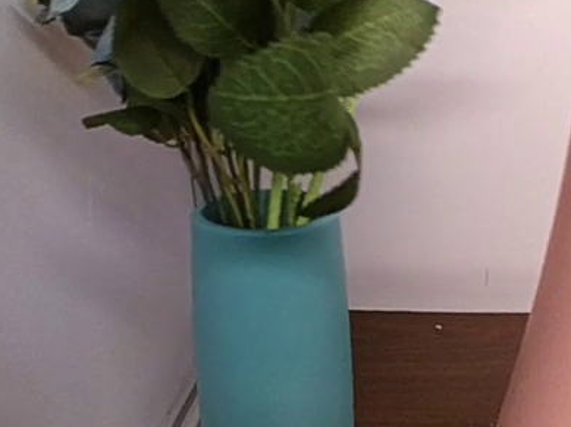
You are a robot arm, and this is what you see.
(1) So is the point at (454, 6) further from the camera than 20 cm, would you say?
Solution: Yep.
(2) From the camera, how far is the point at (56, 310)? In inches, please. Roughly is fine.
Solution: 12 in.
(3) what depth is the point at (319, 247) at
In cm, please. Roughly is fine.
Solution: 22 cm.
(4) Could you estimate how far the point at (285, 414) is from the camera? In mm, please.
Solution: 229 mm.
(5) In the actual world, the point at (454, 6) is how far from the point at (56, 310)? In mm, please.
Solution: 453 mm.
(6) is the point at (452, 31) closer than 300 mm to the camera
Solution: Nope.
